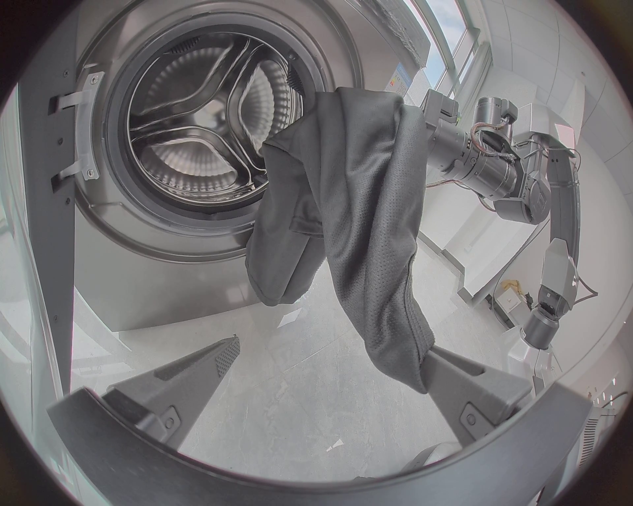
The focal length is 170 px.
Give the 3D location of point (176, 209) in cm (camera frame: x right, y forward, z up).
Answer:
(-23.2, 23.0, 7.2)

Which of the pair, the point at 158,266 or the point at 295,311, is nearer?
the point at 158,266

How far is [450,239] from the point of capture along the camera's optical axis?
1870 mm

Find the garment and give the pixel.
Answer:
(368, 217)

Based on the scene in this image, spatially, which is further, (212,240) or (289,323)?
(289,323)

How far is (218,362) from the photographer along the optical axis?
0.071 metres

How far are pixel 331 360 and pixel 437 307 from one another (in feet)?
3.222

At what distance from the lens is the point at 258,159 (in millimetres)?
495

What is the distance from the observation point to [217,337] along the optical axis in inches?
13.65

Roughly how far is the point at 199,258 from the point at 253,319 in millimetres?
230

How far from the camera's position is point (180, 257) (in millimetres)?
259

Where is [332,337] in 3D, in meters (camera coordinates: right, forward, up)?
(0.048, 0.491, -0.259)

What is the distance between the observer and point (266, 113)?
41.1cm

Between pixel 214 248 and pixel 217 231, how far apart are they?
1.84 inches

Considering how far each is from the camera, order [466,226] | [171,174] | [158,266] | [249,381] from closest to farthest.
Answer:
[158,266] < [249,381] < [171,174] < [466,226]

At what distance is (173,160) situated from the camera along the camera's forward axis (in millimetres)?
354

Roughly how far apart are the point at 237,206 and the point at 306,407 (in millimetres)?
458

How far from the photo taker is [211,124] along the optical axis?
0.335 m
